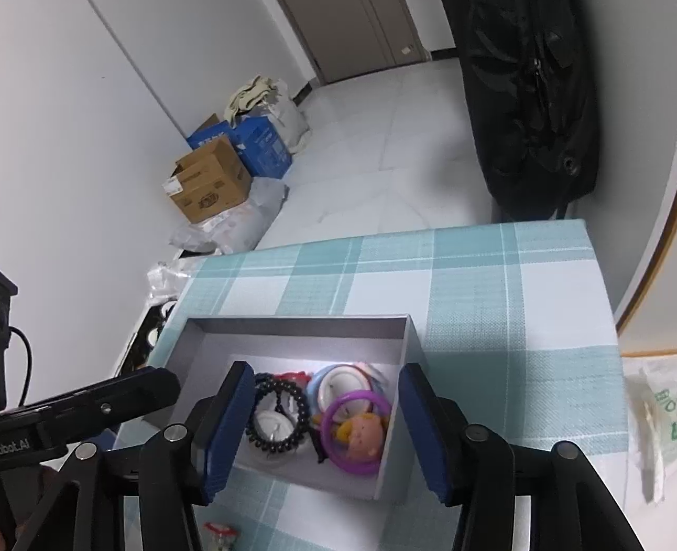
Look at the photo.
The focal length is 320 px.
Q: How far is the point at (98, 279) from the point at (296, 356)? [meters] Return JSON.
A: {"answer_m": 0.990}
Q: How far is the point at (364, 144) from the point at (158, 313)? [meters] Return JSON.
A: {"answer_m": 1.079}
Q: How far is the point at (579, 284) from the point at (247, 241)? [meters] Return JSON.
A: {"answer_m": 1.025}
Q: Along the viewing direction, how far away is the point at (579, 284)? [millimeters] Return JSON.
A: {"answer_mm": 192}
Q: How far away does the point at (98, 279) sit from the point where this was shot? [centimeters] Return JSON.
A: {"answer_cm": 86.5}
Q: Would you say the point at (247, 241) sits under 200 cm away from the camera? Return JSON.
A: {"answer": true}
